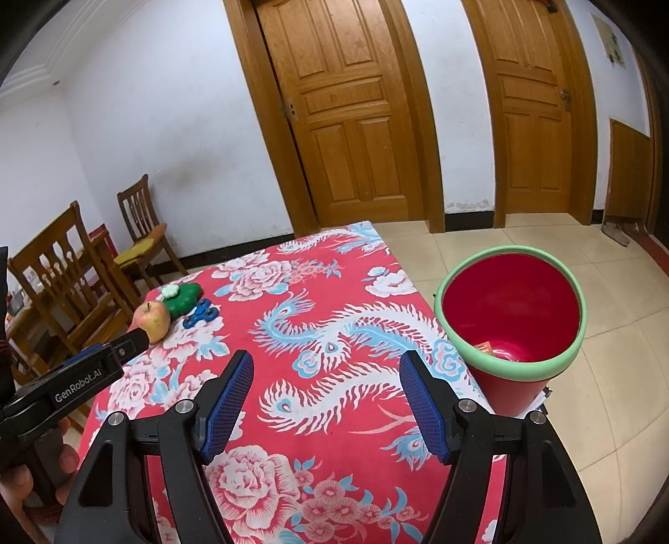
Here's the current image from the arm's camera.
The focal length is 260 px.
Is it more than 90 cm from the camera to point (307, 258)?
no
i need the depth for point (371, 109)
132.2 cm
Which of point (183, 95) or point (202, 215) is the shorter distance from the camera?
point (183, 95)
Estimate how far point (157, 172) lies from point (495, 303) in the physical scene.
214.1 cm
